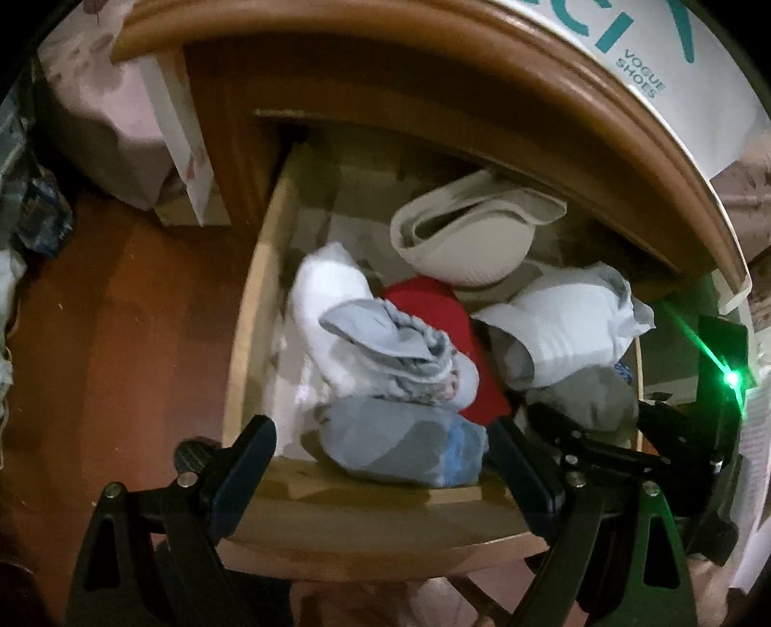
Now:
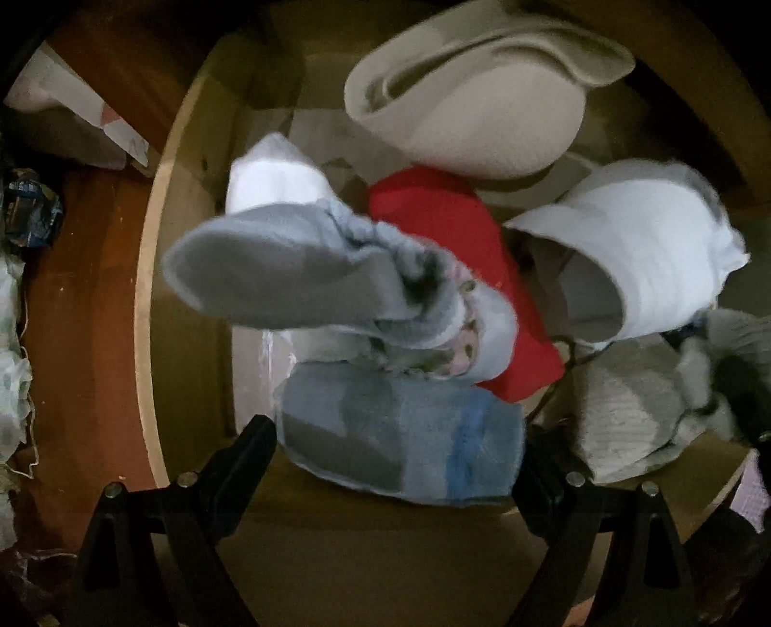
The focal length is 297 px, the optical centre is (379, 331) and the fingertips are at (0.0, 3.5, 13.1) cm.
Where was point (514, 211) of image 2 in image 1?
[478, 305]
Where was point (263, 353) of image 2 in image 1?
[300, 391]
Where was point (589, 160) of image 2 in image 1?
[541, 263]
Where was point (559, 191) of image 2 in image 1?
[509, 292]
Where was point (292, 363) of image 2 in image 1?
[325, 397]
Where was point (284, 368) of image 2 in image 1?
[315, 400]
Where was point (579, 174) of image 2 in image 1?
[531, 276]
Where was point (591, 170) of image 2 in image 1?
[541, 271]
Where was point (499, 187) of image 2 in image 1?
[470, 290]
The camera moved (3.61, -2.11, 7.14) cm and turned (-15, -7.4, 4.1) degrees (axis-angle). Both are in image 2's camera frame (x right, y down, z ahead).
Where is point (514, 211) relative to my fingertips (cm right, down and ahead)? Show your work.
Match in image 1: (478, 305)
Lens distortion: too large to triangulate
Depth by eye ≈ 17.5 cm
Right of the camera ≈ 9.2 cm
Down from the camera ≈ -8.2 cm
Offset = (right, down, depth) - fingertips = (9.2, -8.2, 17.5) - (0.0, 3.5, 13.1) = (9.2, -11.7, 4.4) cm
Would the fingertips close on that exact spot? no
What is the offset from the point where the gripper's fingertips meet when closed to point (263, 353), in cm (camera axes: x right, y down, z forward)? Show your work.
Match in image 1: (300, 391)
Lens distortion: small
Without the rotation = (300, 391) rotated by (15, 7.4, -4.1) degrees = (343, 316)
Parallax in x = 343 - 263 = 80 px
Pixels from centre = 343 - 379 = -36 px
Depth = (focal length × move right - pixels from centre × move ahead) / parallax = (297 × 3.61 - (-36) × 7.14) / 80 = (1072.17 - (-257.04)) / 80 = 1329.21 / 80 = 16.6 cm
Right of the camera ≈ -6.8 cm
Down from the camera ≈ 1.3 cm
Offset = (right, down, depth) - fingertips = (-6.8, 1.3, 16.6) - (0.0, 3.5, 13.1) = (-6.8, -2.2, 3.5) cm
Would the fingertips close on that exact spot? no
